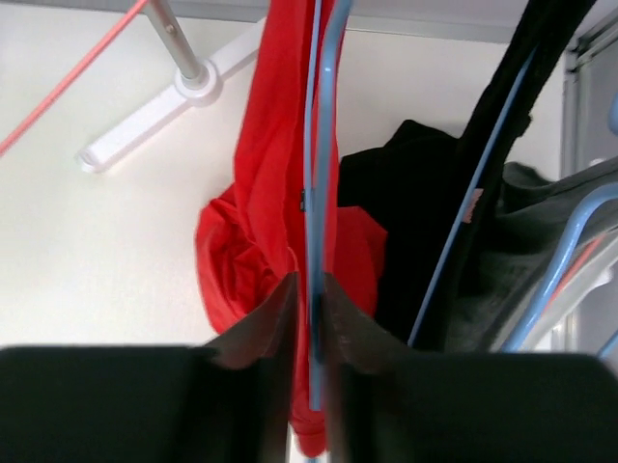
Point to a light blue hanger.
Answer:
(324, 145)

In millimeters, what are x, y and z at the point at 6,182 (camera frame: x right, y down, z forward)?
(-411, -73, 504)

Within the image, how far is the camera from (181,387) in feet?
0.104

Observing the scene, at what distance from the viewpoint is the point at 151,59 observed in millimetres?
514

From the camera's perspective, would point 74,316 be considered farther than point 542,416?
Yes

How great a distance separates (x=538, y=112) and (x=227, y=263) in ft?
1.521

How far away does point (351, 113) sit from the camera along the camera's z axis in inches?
20.09

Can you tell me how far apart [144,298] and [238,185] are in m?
0.214

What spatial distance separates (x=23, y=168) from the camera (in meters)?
0.505

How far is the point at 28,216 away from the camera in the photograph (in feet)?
1.645

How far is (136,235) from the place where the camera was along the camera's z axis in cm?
49.9

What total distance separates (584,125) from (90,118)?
0.689 m

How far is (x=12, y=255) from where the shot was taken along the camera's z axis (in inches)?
19.61

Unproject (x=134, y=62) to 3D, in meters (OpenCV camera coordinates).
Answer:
(-0.242, -0.240, 0.514)

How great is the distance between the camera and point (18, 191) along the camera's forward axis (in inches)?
19.82

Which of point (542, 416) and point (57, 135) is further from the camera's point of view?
point (57, 135)

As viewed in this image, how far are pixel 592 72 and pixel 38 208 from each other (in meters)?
0.793
